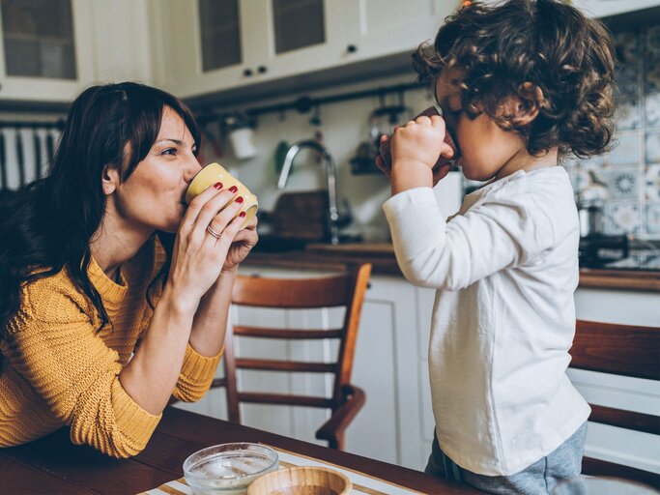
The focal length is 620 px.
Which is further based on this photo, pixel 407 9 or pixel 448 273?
pixel 407 9

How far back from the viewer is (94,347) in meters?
0.86

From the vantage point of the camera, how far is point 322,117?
9.14ft

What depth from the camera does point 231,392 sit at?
1446 millimetres

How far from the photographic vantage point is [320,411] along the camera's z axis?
86.3 inches

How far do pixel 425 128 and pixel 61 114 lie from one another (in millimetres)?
3028

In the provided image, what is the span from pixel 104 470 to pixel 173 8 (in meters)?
2.75

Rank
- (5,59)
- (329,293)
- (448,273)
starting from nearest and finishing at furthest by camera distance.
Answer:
(448,273)
(329,293)
(5,59)

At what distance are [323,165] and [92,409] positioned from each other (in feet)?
6.91

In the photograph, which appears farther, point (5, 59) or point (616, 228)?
point (5, 59)

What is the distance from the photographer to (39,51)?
9.41 feet

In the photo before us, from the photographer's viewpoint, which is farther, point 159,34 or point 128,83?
point 159,34

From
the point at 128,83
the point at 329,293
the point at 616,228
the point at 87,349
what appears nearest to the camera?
the point at 87,349

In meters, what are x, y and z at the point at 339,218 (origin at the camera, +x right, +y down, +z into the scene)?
(0.04, -0.13, 2.62)

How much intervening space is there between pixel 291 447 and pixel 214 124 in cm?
272

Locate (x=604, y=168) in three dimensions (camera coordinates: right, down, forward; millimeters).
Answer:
(893, -256, 2002)

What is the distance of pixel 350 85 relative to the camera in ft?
8.77

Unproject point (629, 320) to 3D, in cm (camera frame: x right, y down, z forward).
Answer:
(74, 18, 152)

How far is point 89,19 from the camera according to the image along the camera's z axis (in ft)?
9.83

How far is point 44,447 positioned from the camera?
883mm

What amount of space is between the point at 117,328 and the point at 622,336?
81cm

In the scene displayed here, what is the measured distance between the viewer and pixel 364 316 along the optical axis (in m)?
2.04

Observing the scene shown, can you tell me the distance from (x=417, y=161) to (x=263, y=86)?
2.16 meters
